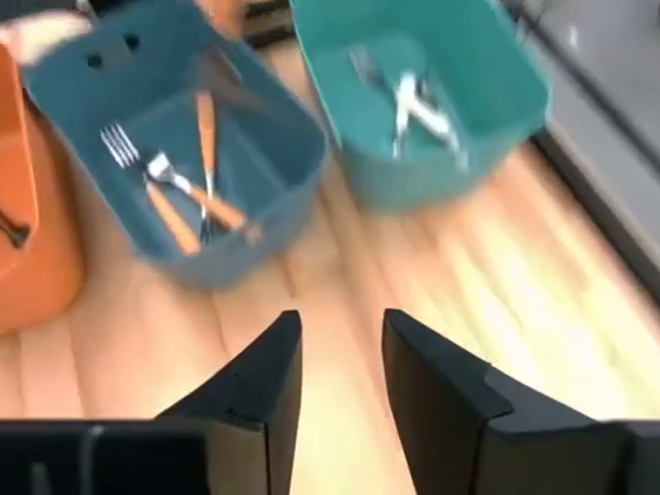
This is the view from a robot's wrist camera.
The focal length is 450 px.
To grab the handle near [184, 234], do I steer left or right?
left
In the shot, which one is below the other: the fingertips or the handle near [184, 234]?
the fingertips
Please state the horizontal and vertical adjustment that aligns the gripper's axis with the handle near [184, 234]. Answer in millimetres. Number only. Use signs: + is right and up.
(-133, -90)
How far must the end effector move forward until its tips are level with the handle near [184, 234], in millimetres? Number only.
333
